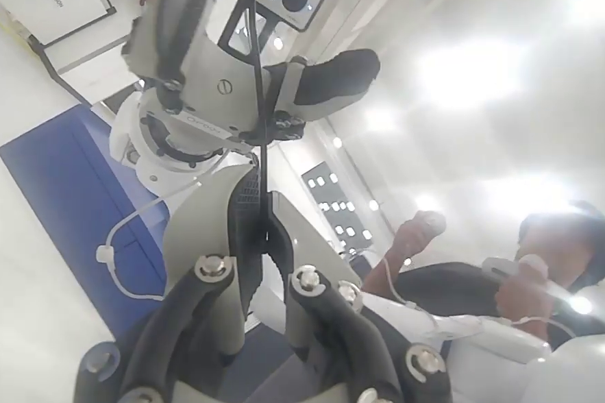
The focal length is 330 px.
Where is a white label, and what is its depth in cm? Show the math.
Position in the image: (190, 119)
Edges: (179, 114), (229, 137)
Size in pixels = sqrt((229 - 179)**2 + (137 - 114)**2) = 55 px
True size ~ 3.1 cm
Distance from the camera = focal length * true size / size in pixels = 330 * 3.1 / 55 = 18.6 cm
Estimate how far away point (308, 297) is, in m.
0.086
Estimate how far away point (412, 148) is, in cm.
593.2
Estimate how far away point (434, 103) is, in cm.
516.7
